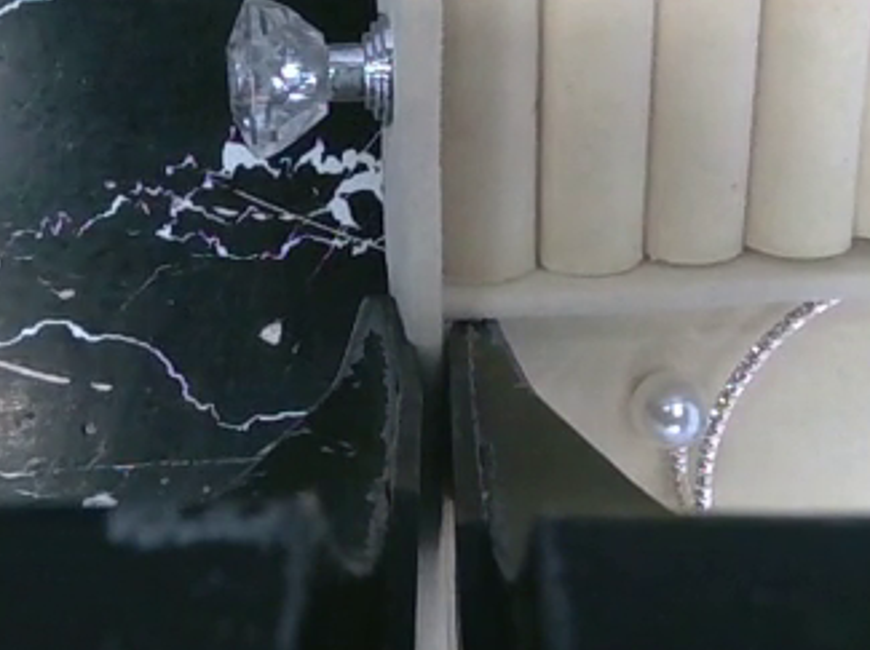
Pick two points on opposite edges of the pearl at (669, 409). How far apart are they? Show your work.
True size ≈ 1.3 cm
Edges: (645, 434), (693, 386)
Size in pixels = √((693 - 645)² + (434 - 386)²) = 68 px
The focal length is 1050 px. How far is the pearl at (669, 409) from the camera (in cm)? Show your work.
Depth = focal length · true size / size in pixels = 1050 · 1.3 / 68 = 20.1 cm
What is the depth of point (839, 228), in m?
0.198
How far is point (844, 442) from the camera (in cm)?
21.2
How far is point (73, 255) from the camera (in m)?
0.192
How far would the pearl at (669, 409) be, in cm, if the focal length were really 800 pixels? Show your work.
Depth = focal length · true size / size in pixels = 800 · 1.3 / 68 = 15.3 cm
